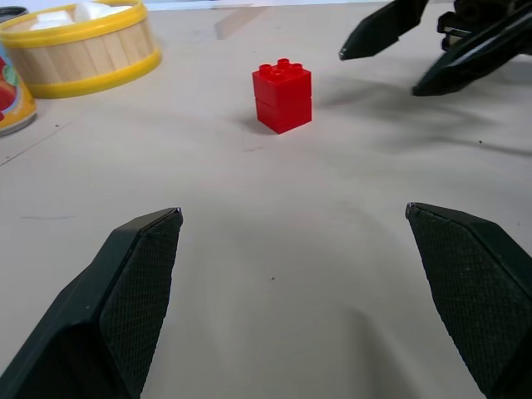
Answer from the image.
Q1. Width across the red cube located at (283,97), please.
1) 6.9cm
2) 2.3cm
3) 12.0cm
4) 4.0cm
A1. 4

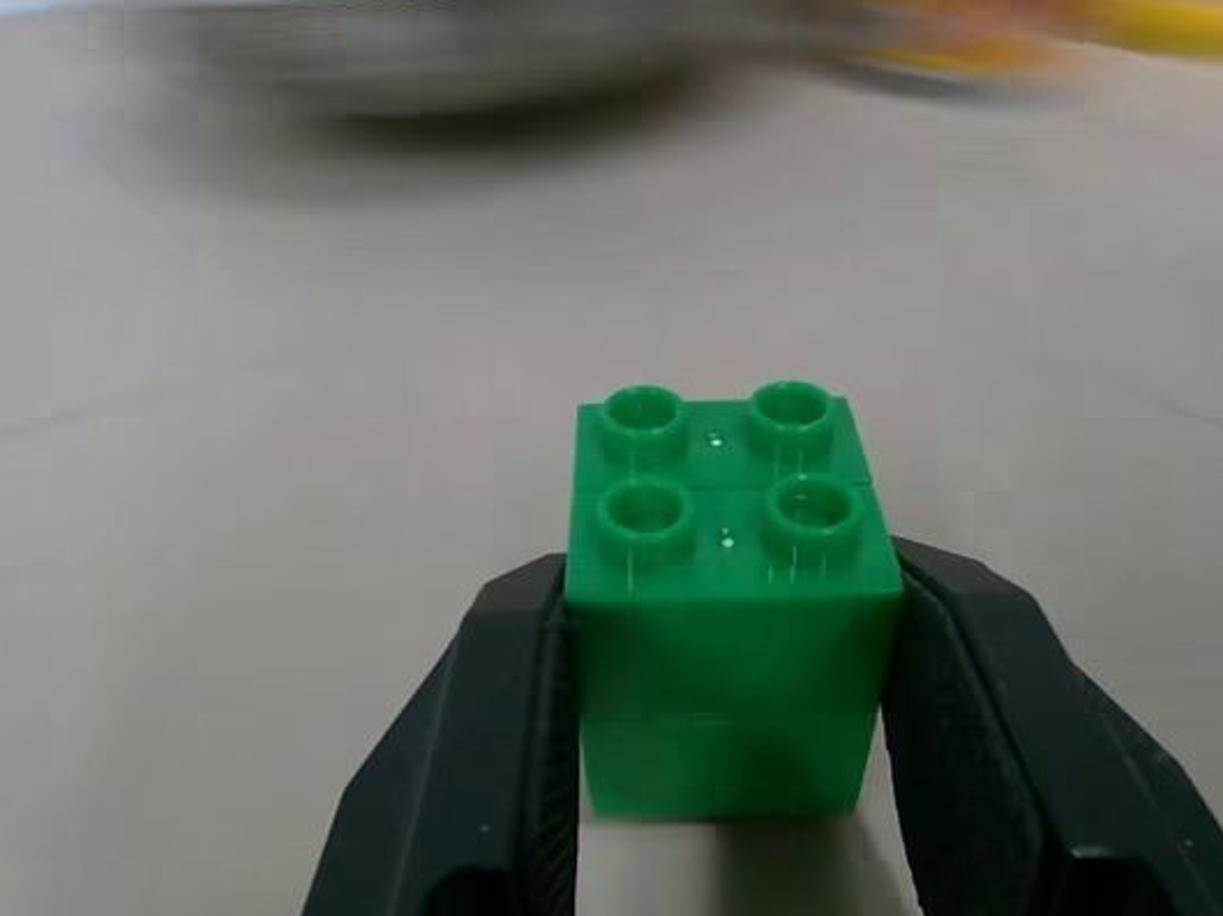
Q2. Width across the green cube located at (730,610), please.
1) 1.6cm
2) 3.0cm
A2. 2

